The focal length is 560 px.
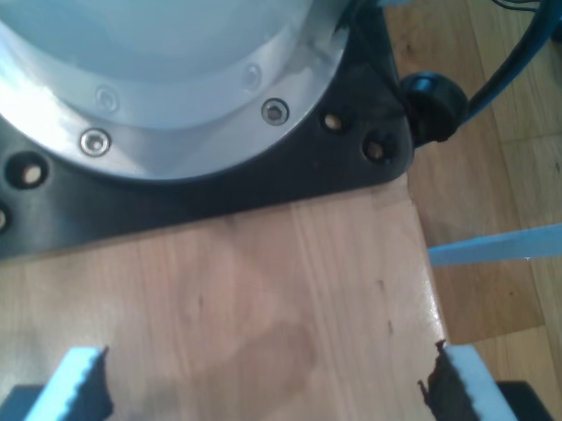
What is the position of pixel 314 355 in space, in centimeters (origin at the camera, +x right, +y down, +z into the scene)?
(1.1, 4.7, 18.3)

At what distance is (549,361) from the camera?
1.042 metres

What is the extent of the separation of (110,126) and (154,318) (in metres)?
0.065

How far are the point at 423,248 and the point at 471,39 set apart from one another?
1073 mm

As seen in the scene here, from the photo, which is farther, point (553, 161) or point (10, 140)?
point (553, 161)

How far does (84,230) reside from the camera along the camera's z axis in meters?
0.173

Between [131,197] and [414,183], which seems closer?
[131,197]

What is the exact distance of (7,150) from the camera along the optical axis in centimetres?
17.2

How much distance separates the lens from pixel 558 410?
3.391ft

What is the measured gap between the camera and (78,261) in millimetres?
176

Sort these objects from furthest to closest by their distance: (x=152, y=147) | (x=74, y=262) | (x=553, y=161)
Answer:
1. (x=553, y=161)
2. (x=74, y=262)
3. (x=152, y=147)

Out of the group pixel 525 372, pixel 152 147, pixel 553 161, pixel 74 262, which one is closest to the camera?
pixel 152 147

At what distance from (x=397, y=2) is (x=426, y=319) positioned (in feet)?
0.332

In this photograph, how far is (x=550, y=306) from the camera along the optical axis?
41.54 inches

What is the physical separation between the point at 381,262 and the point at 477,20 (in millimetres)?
1108

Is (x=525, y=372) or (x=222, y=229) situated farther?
(x=525, y=372)

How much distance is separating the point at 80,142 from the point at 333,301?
0.093m

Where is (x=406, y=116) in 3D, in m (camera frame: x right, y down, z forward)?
(0.042, -0.032, 0.190)

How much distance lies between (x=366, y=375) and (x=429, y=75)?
10.3 cm

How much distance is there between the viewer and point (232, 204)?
0.179 m

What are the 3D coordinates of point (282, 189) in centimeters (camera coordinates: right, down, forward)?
(0.1, -0.7, 18.3)

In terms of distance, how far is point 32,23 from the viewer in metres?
0.089

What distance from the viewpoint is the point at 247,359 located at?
0.590 ft
